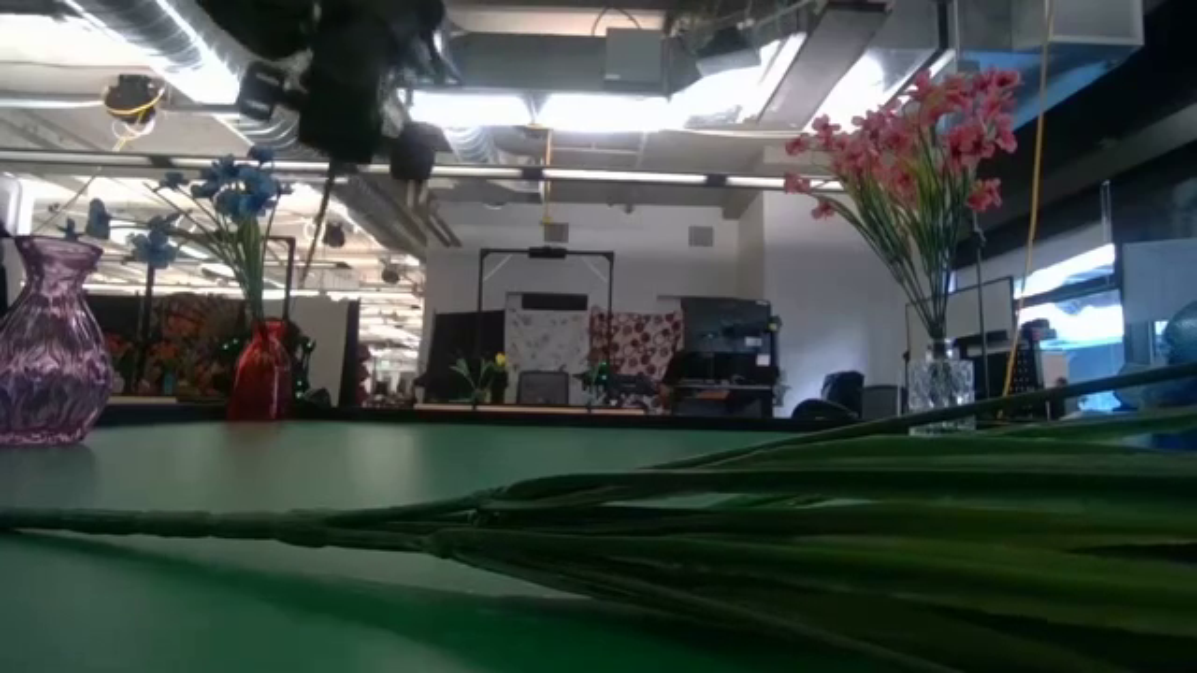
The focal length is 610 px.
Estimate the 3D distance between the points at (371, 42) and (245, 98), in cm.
14.8
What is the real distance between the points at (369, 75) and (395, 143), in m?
0.12
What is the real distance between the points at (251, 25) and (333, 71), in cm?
7.3
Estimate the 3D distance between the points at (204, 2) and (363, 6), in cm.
12.0
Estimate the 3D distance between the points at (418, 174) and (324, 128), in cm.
9.5
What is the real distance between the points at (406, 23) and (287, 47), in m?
0.10
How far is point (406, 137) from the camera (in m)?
0.63
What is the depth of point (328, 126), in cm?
57.2
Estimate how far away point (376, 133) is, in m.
0.62
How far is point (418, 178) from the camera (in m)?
0.63
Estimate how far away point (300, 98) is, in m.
0.59
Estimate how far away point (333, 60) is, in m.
0.49
